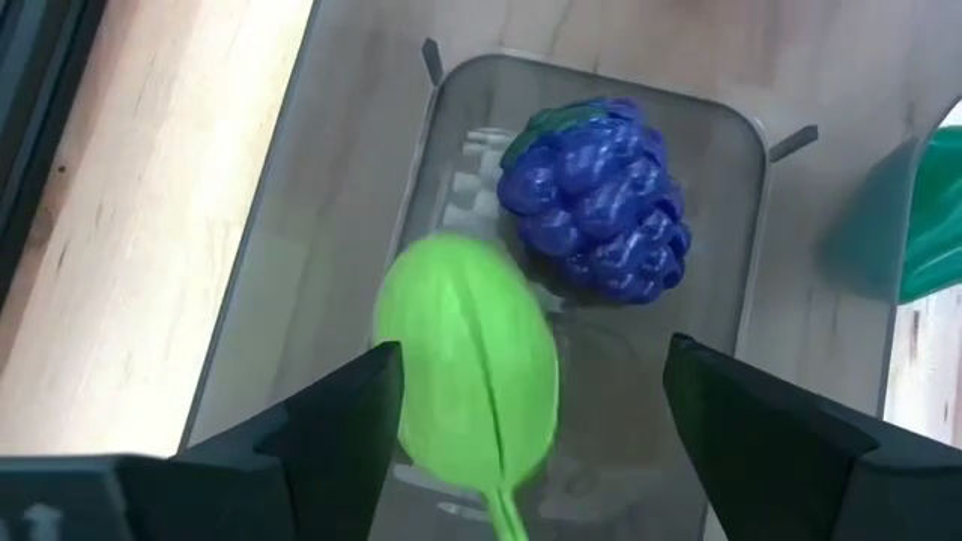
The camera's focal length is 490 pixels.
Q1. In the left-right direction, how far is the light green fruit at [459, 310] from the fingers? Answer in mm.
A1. 16 mm left, roughly.

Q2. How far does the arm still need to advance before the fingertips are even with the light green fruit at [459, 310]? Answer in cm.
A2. About 0.9 cm along the axis.

